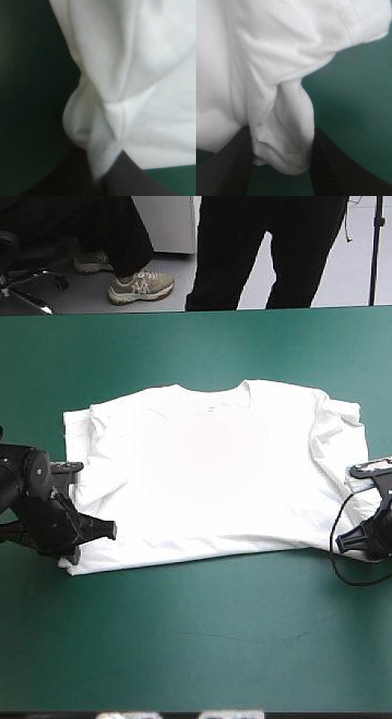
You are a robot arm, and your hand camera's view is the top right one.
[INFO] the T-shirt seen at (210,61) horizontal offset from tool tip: 37 mm to the left
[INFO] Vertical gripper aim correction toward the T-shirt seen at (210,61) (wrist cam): up
